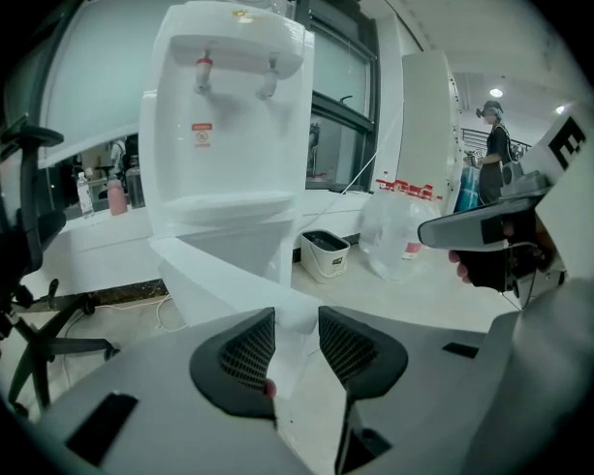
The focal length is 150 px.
> Is the spot at pixel (265, 269) more than 9 inches from where the picture was taken?
Yes.
> Determine whether the spot at pixel (229, 154) is located at a distance greater than 22 inches from the camera.
No.
> What's the extra depth of the spot at pixel (175, 319) beyond the spot at pixel (264, 212)?
5.6 inches.
> Now find how far the spot at pixel (202, 171) is from the spot at pixel (349, 233).
38.1 inches.
> So which is further, the spot at pixel (349, 233) or the spot at pixel (202, 171)?
The spot at pixel (349, 233).
> Does the spot at pixel (216, 213) fall at a range of less than 4.2 inches from the camera?
No.
